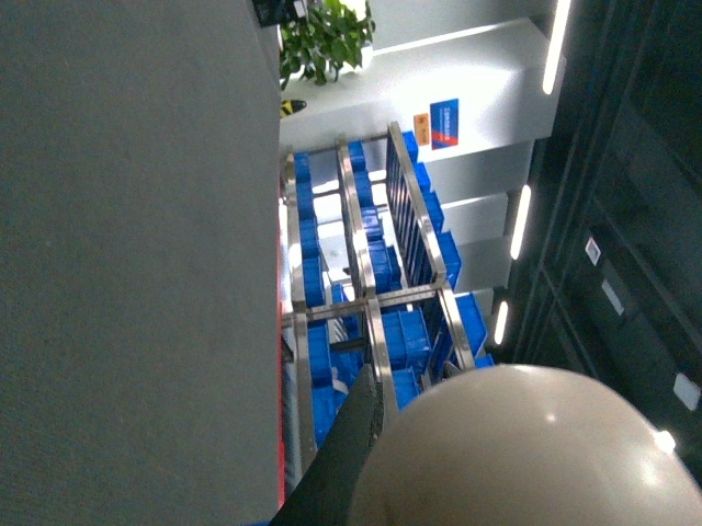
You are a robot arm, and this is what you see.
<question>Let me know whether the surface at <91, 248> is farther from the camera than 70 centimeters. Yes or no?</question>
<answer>no</answer>
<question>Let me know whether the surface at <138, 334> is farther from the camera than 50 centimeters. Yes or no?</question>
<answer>no</answer>
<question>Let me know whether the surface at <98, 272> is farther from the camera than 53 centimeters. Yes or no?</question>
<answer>no</answer>
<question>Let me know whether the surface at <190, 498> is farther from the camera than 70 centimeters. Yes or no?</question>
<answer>no</answer>
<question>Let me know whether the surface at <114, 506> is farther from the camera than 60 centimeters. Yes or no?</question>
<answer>no</answer>
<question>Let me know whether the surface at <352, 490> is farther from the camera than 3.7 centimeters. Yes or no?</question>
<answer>yes</answer>
